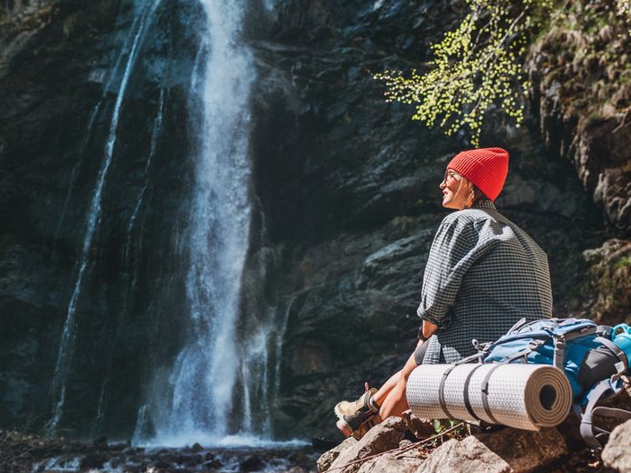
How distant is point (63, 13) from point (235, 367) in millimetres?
10888

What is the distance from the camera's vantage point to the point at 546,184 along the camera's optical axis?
1243 cm

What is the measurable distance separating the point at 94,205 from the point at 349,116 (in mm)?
7045

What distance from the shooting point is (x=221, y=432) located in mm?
13374

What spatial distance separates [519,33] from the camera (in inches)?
499

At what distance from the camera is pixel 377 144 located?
14367mm

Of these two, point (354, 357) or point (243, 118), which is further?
point (243, 118)

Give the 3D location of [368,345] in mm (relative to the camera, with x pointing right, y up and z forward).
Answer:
(1133, -2321, 12792)

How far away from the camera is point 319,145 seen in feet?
49.6

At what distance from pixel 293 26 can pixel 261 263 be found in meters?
6.42

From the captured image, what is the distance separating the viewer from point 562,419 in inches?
88.4

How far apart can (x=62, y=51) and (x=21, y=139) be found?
266cm

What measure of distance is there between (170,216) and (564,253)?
31.3 feet

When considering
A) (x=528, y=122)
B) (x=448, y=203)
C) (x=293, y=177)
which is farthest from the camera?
(x=293, y=177)

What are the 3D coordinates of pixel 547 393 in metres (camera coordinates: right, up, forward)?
(0.86, -0.59, 2.22)

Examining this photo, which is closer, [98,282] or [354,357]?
[354,357]

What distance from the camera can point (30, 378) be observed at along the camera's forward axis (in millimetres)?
15000

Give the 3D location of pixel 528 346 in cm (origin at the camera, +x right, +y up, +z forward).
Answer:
(87, -45, 244)

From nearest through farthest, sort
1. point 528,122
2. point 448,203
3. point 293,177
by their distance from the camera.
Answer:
point 448,203
point 528,122
point 293,177

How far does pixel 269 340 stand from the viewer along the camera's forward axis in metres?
14.0

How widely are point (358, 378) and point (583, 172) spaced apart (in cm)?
606

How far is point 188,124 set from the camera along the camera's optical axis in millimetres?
16100
